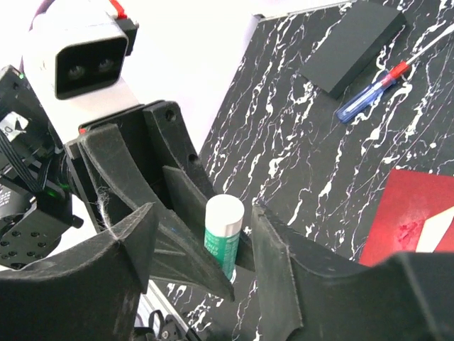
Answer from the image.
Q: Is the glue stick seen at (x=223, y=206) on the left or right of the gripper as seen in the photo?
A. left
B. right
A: B. right
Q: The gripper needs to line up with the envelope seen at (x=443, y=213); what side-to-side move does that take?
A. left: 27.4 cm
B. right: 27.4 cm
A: B. right: 27.4 cm
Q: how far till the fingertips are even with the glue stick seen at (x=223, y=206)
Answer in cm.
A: 0.7 cm
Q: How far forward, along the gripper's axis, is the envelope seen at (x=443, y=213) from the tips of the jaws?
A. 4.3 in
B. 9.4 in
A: A. 4.3 in
